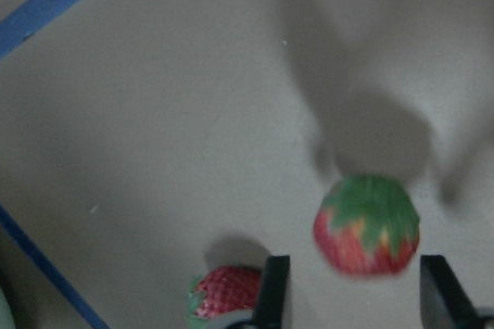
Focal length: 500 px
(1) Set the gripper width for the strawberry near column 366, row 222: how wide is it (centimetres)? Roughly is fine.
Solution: Roughly 3 centimetres.
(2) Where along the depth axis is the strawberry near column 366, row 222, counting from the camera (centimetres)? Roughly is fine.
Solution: Roughly 15 centimetres.
